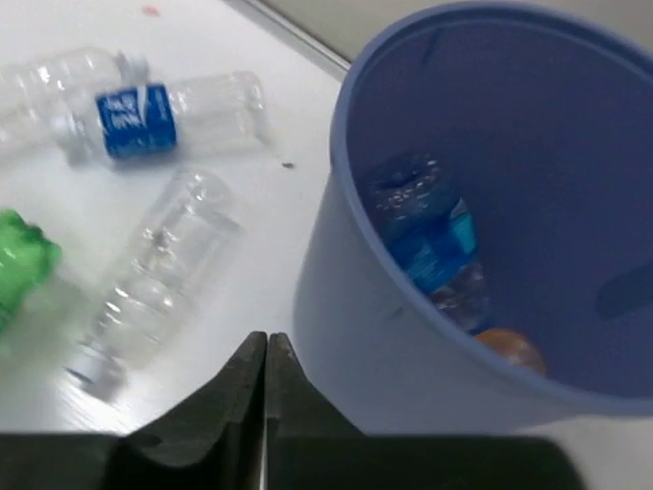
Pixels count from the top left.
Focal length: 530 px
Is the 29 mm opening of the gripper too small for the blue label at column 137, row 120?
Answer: yes
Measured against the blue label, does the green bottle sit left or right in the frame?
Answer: left
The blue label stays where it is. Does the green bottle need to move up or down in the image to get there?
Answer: up
